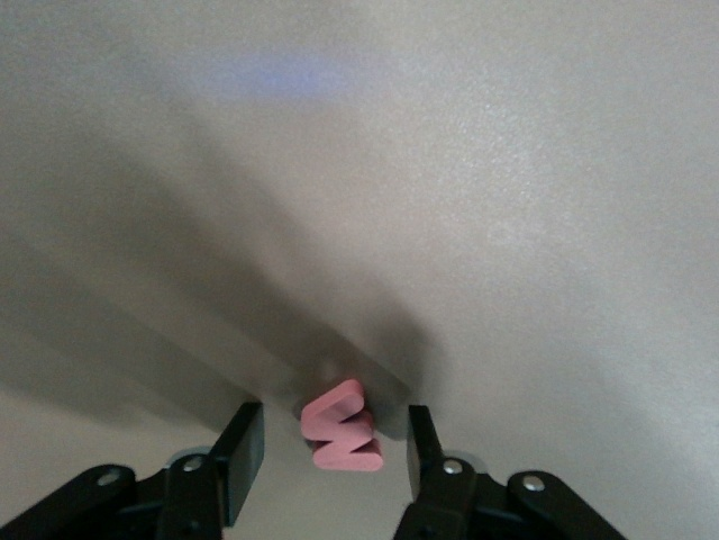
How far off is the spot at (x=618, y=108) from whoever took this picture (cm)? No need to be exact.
12 cm.
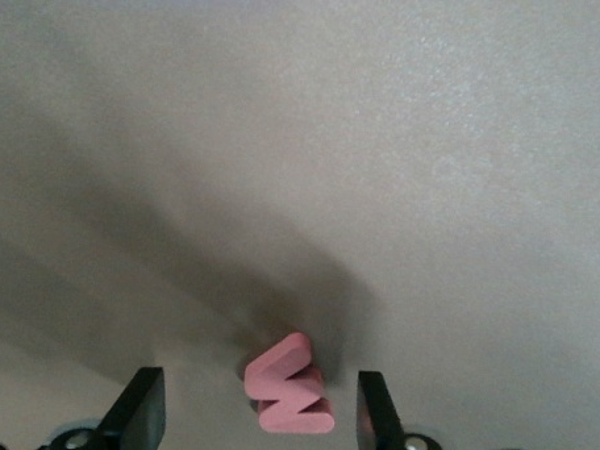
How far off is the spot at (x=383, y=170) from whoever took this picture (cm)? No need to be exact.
15 cm.
